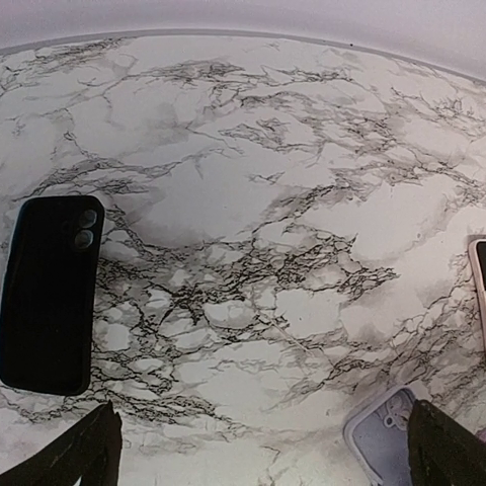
From what you can see on screen, is the black phone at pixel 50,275 up or down from the lavender phone case at pixel 377,430? -> Up.
So in this shot, is the black phone right or left of the lavender phone case at pixel 377,430? -> Left.
After the gripper moves 2.1 inches in its pointing direction, are the fingertips short of the point level with the lavender phone case at pixel 377,430? Return a boolean. -> True
With a forward move of 2 inches, do the fingertips end up short of where they'd be level with the black phone? Return a boolean. -> True
